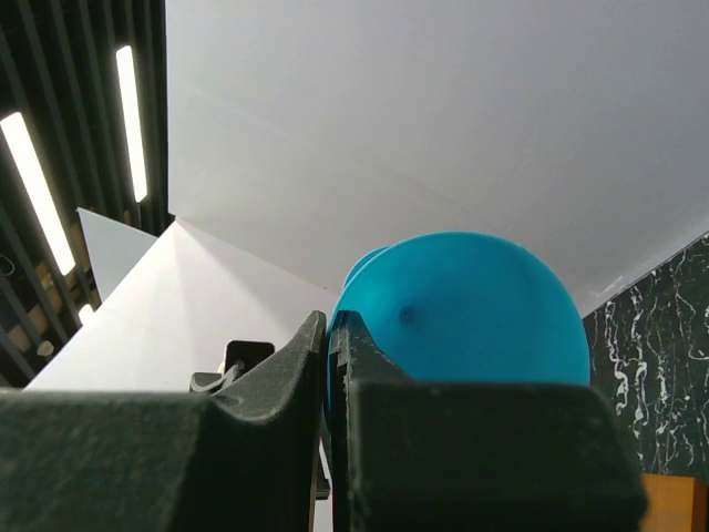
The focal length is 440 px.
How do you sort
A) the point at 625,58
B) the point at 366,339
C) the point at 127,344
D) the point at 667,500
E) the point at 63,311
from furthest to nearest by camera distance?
the point at 63,311
the point at 127,344
the point at 625,58
the point at 366,339
the point at 667,500

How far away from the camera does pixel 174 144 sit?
93.4cm

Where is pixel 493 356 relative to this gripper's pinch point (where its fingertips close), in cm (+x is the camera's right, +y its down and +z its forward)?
(6.2, 1.7, 2.0)

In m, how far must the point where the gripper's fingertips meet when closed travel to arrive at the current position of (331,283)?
0.97

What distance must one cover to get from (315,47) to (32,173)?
2180 millimetres

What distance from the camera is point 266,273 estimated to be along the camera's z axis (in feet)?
3.66

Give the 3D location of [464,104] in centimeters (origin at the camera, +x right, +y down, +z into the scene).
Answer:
(17.5, -26.5, 69.6)

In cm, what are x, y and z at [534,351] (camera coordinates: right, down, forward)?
(6.7, 3.0, 16.2)

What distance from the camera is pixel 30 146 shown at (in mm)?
2142

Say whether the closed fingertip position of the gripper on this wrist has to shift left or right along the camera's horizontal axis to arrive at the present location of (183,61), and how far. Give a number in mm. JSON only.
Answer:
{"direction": "left", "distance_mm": 303}

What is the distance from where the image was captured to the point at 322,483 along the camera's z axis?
282 mm

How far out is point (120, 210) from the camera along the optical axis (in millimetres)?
3128

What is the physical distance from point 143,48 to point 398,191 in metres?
2.75

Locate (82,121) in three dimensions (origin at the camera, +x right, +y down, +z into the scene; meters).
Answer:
(-1.635, -0.892, 2.584)

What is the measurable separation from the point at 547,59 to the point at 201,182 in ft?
2.44

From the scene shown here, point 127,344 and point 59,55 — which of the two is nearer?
point 127,344

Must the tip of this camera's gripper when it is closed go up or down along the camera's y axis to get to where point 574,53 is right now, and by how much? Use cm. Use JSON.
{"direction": "up", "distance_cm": 31.4}

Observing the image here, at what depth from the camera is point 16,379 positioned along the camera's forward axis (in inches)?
107.02

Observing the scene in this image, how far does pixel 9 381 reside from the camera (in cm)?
269.3

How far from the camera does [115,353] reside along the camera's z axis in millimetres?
900

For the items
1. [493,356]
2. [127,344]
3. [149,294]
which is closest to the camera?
[493,356]

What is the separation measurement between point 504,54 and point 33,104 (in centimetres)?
269.8

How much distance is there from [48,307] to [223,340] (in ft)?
7.67

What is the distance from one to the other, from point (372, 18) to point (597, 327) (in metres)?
0.68

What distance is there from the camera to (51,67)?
237.6cm

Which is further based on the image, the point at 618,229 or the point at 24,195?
the point at 24,195

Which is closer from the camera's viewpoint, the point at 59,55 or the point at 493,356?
the point at 493,356
